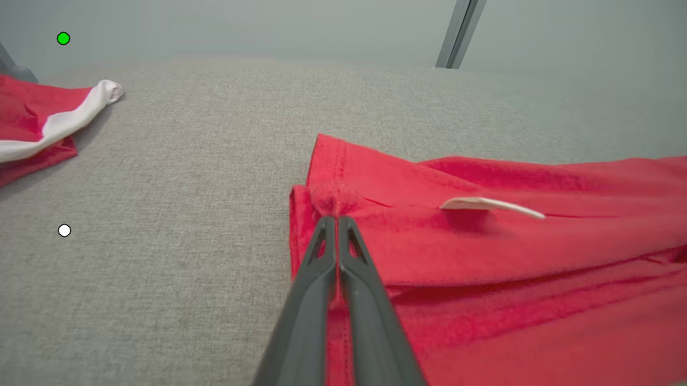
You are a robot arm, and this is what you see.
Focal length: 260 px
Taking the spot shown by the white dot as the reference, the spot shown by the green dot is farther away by 36.4cm.
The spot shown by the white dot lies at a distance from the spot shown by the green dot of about 67.2cm.
